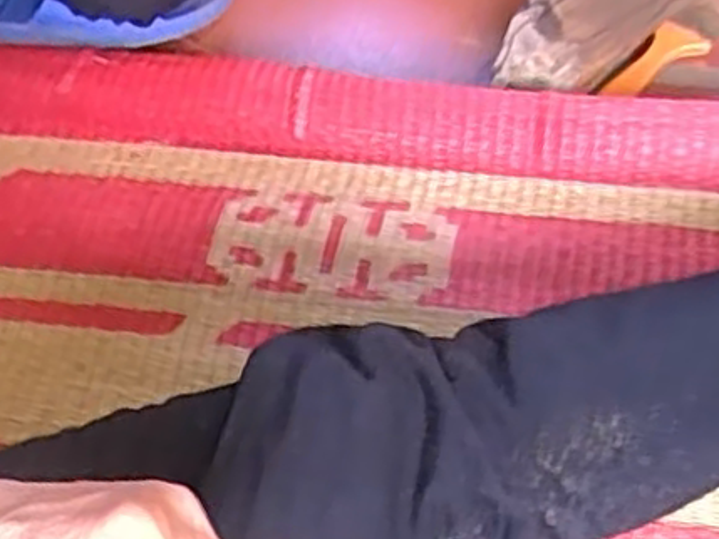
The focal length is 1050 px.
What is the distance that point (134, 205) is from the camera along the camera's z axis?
0.650m

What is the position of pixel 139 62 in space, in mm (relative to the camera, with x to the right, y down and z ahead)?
(-145, -135, 702)

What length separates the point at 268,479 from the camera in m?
0.410

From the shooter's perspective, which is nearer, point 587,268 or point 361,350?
point 361,350

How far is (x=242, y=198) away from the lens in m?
0.655

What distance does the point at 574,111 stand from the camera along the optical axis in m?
0.641

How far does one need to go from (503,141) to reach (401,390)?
27.1 cm

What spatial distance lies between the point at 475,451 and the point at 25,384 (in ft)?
0.933

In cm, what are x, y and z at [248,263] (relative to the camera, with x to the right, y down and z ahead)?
(-6.6, -0.3, 62.4)

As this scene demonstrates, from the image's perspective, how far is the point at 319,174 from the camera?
2.204ft

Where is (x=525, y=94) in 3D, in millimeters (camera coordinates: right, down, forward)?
(97, -102, 649)

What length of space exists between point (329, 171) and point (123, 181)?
0.131 meters

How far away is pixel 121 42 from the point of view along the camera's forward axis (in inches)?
29.10

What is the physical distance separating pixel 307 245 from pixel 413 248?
2.45 inches

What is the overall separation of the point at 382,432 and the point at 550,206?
0.284 metres

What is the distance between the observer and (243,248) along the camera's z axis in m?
0.628

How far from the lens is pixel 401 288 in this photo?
616mm

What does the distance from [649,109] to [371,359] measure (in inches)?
11.64

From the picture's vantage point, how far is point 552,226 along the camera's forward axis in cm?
64.3
